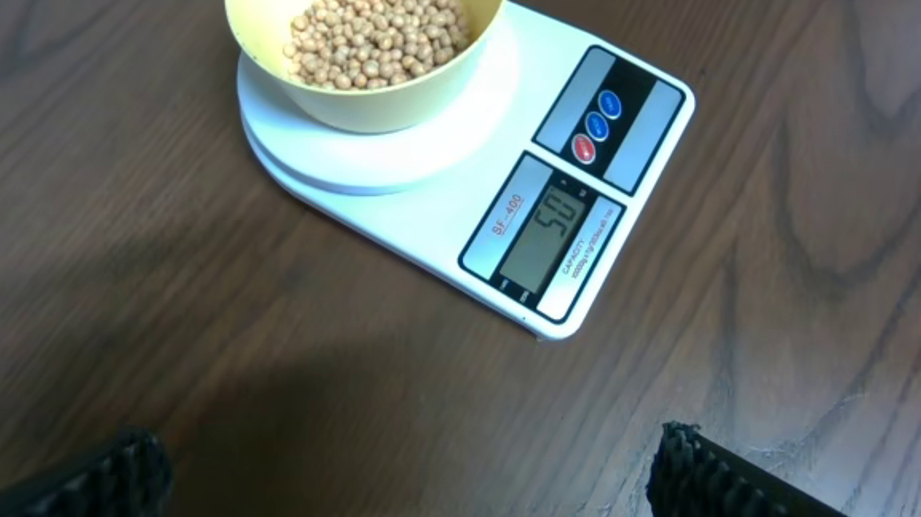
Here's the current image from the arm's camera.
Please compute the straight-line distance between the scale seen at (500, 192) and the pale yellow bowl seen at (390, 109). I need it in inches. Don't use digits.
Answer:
Three inches
